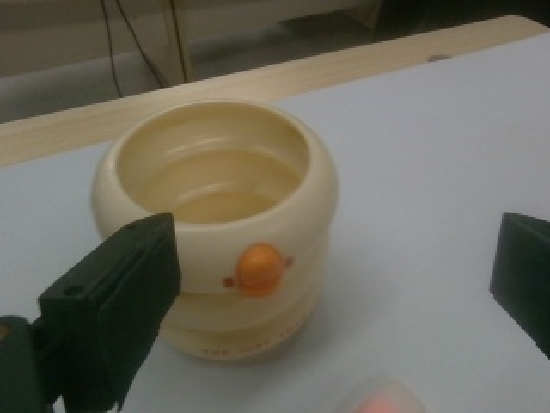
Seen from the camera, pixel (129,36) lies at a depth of 49.8 inches.
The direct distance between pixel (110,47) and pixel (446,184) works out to 51.3 inches.
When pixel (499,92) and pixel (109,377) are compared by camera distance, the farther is pixel (499,92).
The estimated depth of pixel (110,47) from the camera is 50.0 inches.
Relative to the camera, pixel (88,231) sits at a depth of 9.8 inches.
